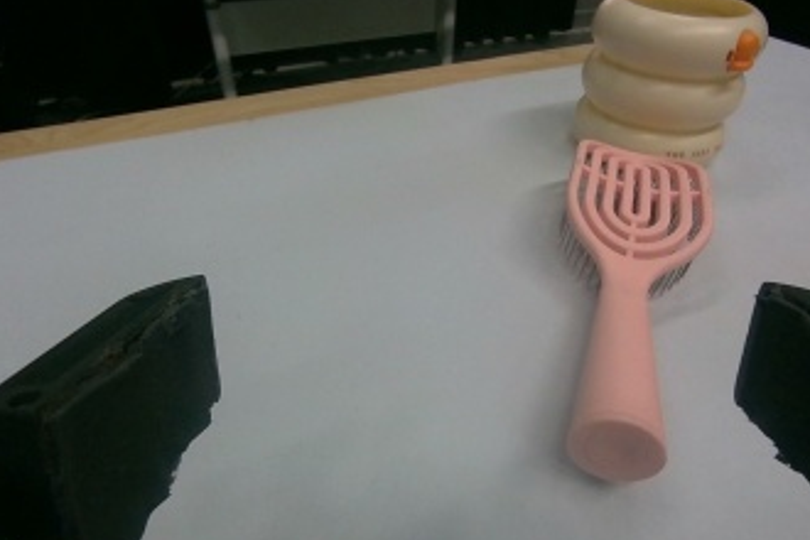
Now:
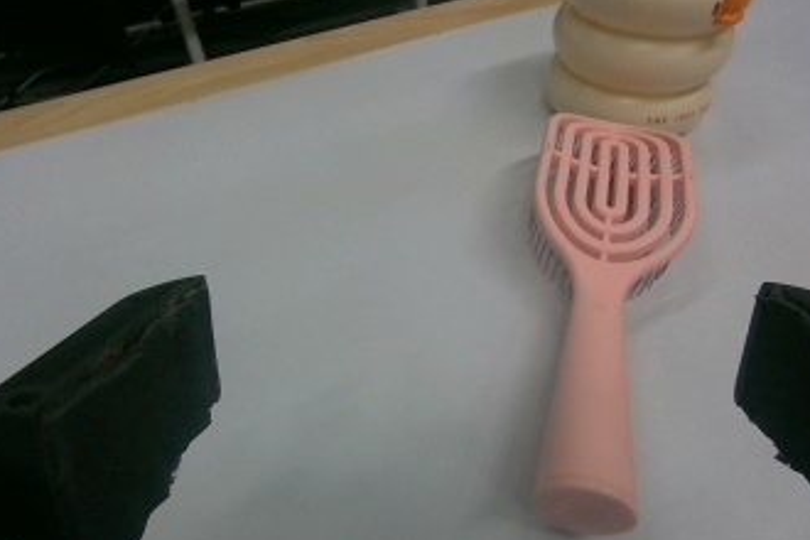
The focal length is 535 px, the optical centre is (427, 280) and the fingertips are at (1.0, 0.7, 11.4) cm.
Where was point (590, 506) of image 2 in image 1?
[624, 446]
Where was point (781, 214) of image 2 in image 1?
[789, 240]
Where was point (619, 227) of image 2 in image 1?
[644, 230]
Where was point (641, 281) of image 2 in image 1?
[664, 277]
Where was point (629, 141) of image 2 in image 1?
[651, 165]
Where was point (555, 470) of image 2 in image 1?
[592, 409]
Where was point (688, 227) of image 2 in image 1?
[706, 233]
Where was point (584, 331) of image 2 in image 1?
[613, 310]
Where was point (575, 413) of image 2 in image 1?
[609, 367]
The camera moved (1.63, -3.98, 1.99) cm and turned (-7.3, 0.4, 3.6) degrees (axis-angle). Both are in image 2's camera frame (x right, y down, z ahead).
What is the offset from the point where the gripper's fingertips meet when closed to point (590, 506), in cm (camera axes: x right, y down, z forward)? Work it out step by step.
Match in image 1: (624, 446)
Lens distortion: small
Without the rotation = (624, 446) rotated by (7.3, -0.4, -3.6) degrees = (622, 361)
Disparity in y = 361 - 506 = -145 px
Pixels from centre = 361 - 280 = 81 px
Depth = (focal length * move down - pixels from centre * move ahead) / disparity = (535 * (-3.98) - 81 * 1.99) / (-145) = (-2129.3 - 161.19) / (-145) = -2290.49 / (-145) = 15.8 cm
Right of the camera = (x - centre x) * depth / focal length = (590 - 427) * 15.8 / 535 = 4.8 cm
Down from the camera = (y - centre y) * depth / focal length = (506 - 280) * 15.8 / 535 = 6.7 cm
Offset = (right, down, depth) - fingertips = (4.8, 6.7, 15.8) - (1.0, 0.7, 11.4) = (3.8, 6.0, 4.4) cm
Would closing now pinch that exact spot? no
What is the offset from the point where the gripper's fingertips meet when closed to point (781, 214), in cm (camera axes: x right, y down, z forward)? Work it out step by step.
Match in image 1: (789, 240)
Lens distortion: small
Without the rotation = (789, 240) rotated by (7.3, -0.4, -3.6) degrees = (786, 148)
Disparity in y = 148 - 214 = -66 px
Pixels from centre = 148 - 280 = -132 px
Depth = (focal length * move down - pixels from centre * move ahead) / disparity = (535 * (-3.98) - (-132) * 1.99) / (-66) = (-2129.3 - (-262.68)) / (-66) = -1866.62 / (-66) = 28.3 cm
Right of the camera ~ 18.9 cm
Down from the camera ~ -3.5 cm
Offset = (right, down, depth) - fingertips = (18.9, -3.5, 28.3) - (1.0, 0.7, 11.4) = (17.9, -4.2, 16.9) cm
Would closing now pinch that exact spot? no
